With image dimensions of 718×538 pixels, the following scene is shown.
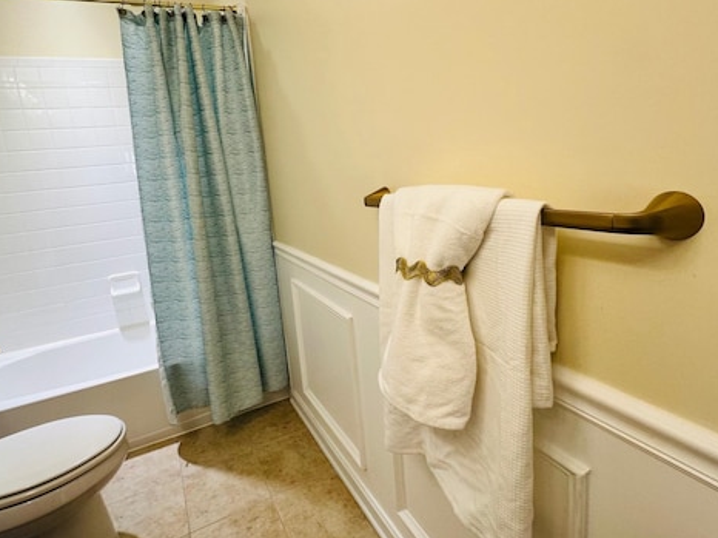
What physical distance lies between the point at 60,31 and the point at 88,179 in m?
0.78

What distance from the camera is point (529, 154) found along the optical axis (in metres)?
0.60

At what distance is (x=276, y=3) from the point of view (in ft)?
4.17

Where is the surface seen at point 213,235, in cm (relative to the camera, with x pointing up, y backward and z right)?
(15, -161, -64)

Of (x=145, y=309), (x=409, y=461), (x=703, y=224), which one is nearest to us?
(x=703, y=224)

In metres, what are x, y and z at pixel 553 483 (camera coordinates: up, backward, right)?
(-0.34, -0.69, 0.31)

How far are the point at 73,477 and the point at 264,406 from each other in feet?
3.11

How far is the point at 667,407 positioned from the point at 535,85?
45 centimetres

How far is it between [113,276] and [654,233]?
7.99 ft

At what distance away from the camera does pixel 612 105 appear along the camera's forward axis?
0.48 meters

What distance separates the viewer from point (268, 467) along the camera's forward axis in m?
1.61

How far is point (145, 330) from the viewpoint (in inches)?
87.8

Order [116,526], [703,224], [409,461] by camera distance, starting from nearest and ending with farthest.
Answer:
1. [703,224]
2. [409,461]
3. [116,526]

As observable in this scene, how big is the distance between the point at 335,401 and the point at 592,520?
947 mm

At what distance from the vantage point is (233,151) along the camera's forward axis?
5.11 ft

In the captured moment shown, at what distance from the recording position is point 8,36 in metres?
1.69

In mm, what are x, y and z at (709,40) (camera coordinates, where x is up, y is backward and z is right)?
(231, -394, 349)

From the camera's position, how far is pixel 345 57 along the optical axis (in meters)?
0.97

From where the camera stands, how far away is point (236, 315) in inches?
66.9

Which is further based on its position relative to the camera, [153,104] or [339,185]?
[153,104]

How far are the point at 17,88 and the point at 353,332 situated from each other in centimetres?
215

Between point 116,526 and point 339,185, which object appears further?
point 116,526

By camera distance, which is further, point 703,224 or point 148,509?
point 148,509
